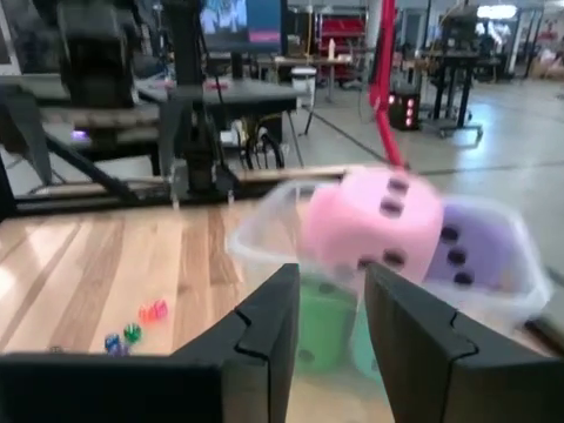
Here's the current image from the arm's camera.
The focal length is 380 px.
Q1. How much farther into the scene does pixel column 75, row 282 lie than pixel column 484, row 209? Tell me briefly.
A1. Roughly 15.0 centimeters farther from the camera.

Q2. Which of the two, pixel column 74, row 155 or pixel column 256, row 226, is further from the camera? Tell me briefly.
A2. That's pixel column 74, row 155.

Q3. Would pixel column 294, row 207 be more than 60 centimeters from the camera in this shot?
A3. No.

